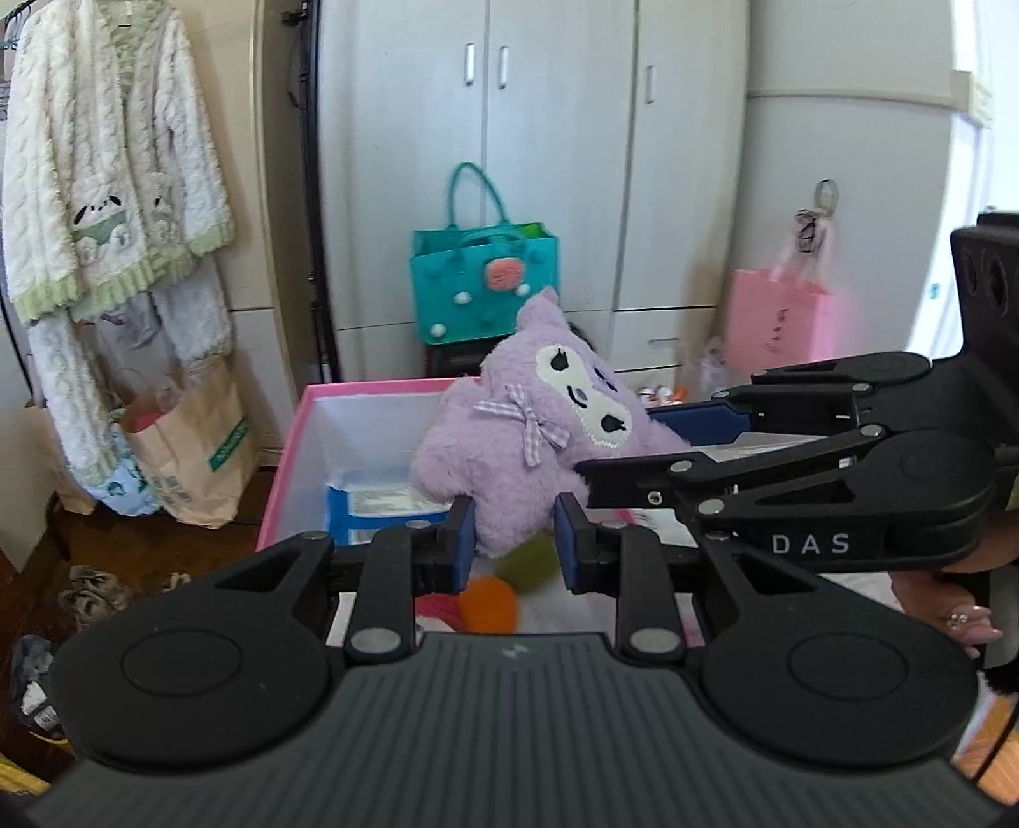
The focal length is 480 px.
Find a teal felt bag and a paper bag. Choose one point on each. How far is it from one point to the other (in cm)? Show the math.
Teal felt bag: pixel (472, 280), depth: about 89.2 cm
Paper bag: pixel (196, 455), depth: about 86.8 cm
Difference across the image: about 70.6 cm
Depth difference = 89.2 - 86.8 = 2.4 cm
Total distance = sqrt(difference across the image^2 + depth difference^2) = sqrt(70.6^2 + 2.4^2) = 70.6 cm
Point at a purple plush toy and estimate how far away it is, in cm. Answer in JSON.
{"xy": [507, 438], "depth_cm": 16.0}
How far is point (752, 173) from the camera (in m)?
1.07
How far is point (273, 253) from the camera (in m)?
1.04
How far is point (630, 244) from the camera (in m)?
1.13
